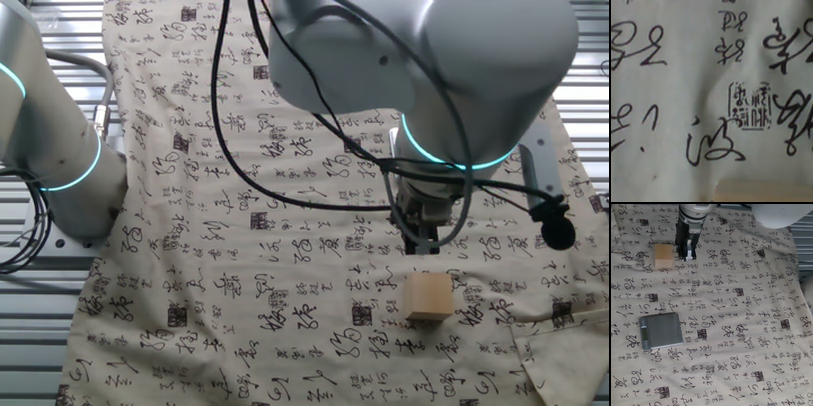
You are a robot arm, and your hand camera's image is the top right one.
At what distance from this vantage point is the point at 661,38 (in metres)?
0.346

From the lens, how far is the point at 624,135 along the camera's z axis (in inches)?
13.64

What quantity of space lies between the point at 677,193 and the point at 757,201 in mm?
74

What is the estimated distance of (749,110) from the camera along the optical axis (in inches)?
13.32

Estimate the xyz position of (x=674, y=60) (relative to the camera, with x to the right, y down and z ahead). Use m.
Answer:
(-0.024, -0.026, 0.345)

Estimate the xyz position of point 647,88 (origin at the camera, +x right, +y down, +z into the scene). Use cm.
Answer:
(-4.1, -0.8, 34.6)

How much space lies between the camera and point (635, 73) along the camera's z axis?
347 millimetres

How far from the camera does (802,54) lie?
0.337 metres

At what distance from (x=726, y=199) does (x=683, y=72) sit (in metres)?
0.096

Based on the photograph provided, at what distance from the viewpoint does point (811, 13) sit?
336mm

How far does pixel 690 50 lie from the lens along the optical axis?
344 mm

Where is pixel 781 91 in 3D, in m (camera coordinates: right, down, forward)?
(0.045, -0.006, 0.339)

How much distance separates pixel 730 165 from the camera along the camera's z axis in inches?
13.43

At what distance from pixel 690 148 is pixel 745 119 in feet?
0.130

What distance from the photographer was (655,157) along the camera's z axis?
0.345 meters
